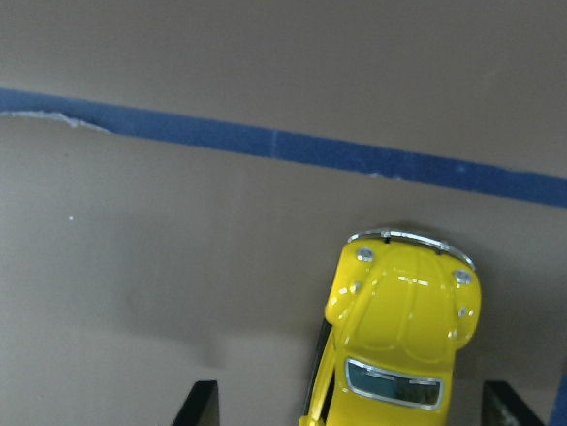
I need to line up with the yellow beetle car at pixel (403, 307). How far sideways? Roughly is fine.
right by 14 millimetres

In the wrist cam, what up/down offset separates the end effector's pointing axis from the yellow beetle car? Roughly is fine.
up by 39 millimetres

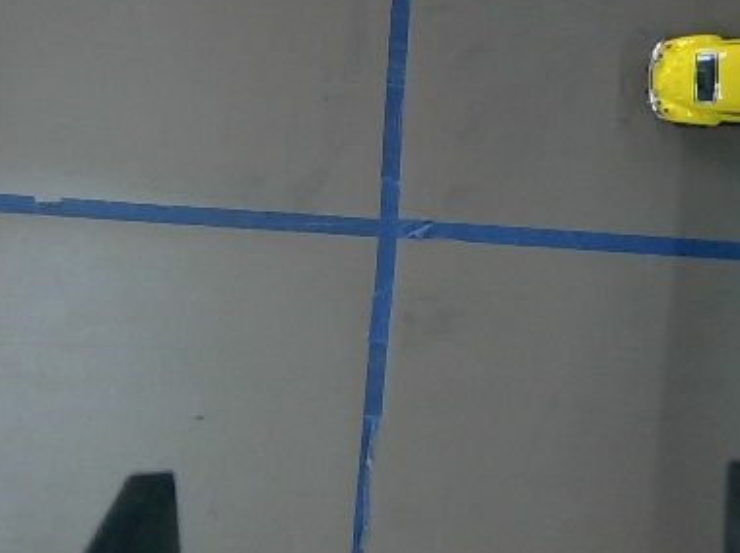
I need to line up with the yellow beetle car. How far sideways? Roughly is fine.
right by 153 millimetres

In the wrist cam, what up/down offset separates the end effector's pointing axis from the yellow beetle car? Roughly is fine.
up by 72 millimetres

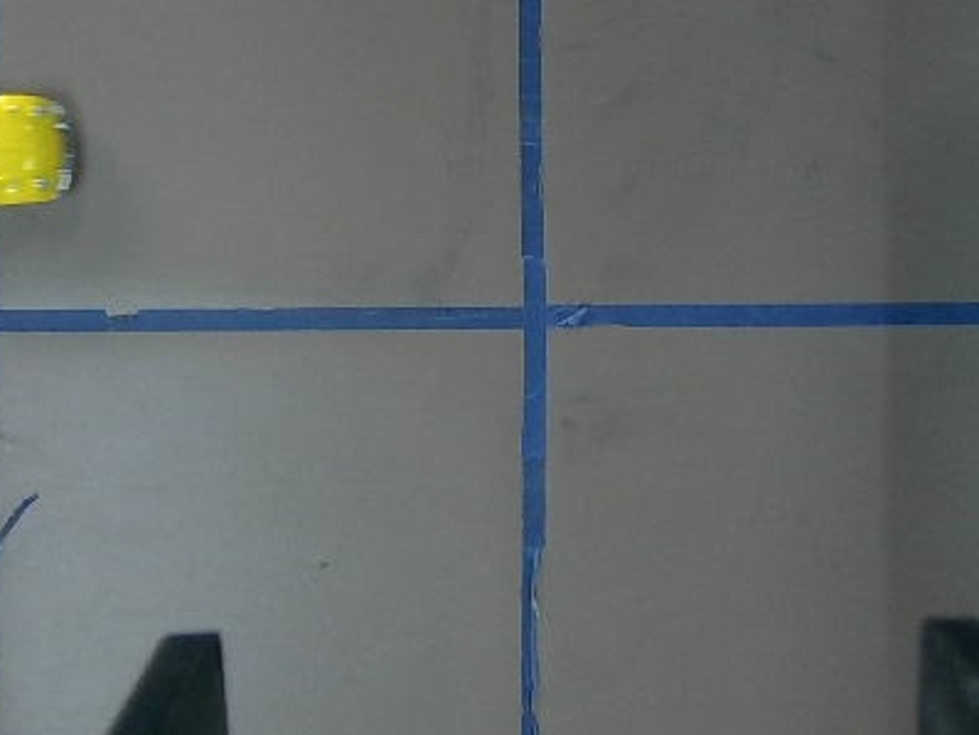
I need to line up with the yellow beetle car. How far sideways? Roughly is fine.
left by 218 millimetres

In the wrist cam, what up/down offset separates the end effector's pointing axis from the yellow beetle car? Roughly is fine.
up by 65 millimetres

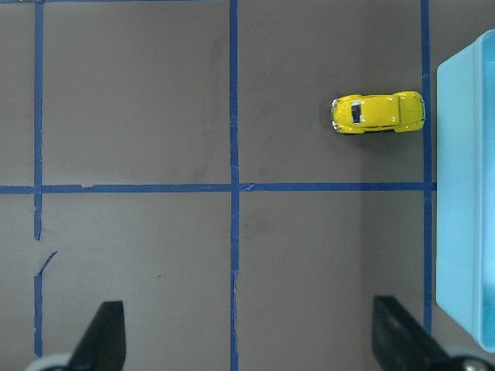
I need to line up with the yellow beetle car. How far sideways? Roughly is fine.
right by 200 millimetres

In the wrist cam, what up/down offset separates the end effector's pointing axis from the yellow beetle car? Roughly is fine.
up by 85 millimetres

